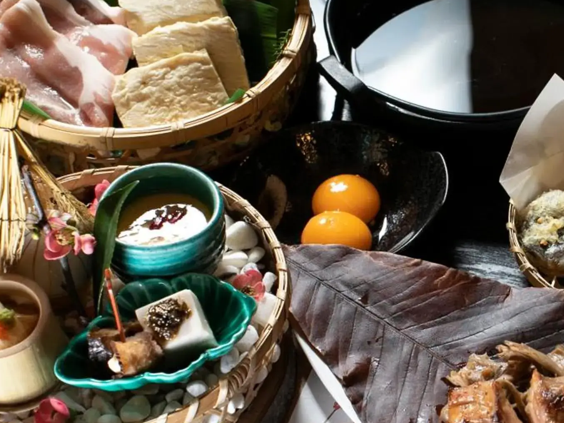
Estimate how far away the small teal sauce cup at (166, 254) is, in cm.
98.7
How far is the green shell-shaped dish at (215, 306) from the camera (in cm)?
97.7
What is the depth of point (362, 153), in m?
1.12
